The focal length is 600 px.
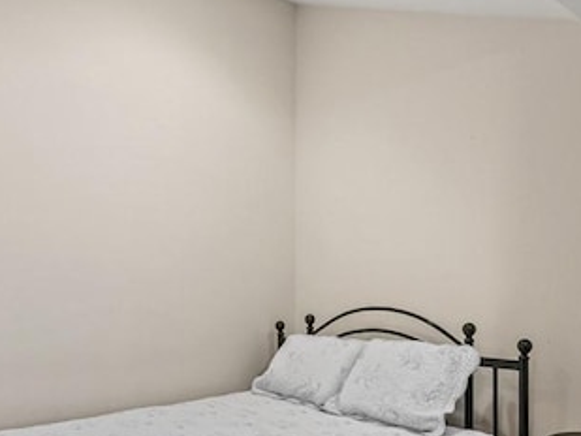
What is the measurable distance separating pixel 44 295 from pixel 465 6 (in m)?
2.33

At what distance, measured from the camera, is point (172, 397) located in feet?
10.1

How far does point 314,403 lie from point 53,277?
4.28 feet

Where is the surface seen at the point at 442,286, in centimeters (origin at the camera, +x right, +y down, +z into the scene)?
(76, 34, 292)

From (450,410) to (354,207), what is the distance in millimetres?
1376

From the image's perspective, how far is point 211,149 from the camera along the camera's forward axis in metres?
3.37

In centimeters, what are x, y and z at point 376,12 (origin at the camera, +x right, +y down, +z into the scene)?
(48, -111, 337)

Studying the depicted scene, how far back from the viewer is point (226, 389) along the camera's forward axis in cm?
332

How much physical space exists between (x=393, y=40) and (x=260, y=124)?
2.95ft

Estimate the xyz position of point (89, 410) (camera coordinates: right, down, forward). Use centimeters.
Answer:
(-93, 90, 279)

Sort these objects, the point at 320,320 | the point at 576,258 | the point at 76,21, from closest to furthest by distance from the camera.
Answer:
the point at 576,258 → the point at 76,21 → the point at 320,320

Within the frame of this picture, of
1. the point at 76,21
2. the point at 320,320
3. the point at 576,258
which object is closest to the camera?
the point at 576,258

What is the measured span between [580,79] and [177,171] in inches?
77.1

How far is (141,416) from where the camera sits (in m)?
2.59

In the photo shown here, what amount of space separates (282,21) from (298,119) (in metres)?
0.58

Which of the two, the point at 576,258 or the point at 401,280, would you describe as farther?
the point at 401,280

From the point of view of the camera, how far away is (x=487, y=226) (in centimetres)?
277

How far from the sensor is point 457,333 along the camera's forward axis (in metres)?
2.85

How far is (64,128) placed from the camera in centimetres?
284

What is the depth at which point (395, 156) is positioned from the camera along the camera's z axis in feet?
10.5

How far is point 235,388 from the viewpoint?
3.37 meters

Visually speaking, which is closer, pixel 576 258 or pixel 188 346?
pixel 576 258

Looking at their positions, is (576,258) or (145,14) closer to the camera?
(576,258)
